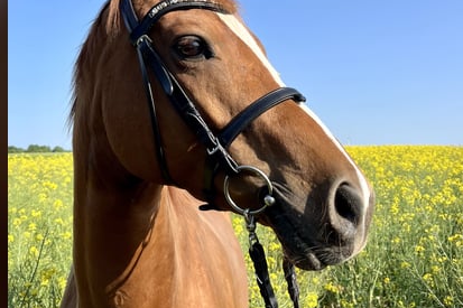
What's the minimum gripper opening that fits around the bit ring (centimeters)? Answer: 8 cm.
What's the range from the camera to the bit ring (centimeters)? Answer: 85 cm.
